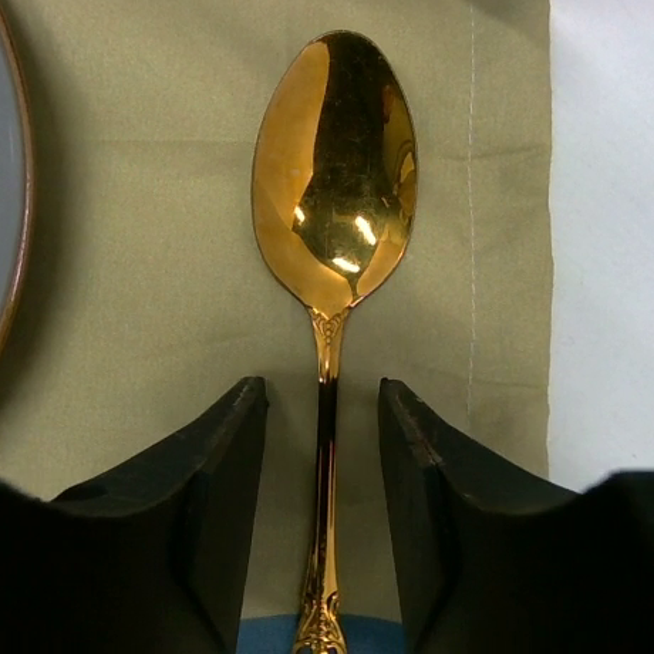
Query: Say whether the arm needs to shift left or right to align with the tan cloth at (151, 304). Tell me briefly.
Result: Going by the photo, left.
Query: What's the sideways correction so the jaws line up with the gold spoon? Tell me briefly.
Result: For the gold spoon: 0.3 cm right.
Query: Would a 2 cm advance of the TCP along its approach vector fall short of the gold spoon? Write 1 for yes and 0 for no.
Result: 1
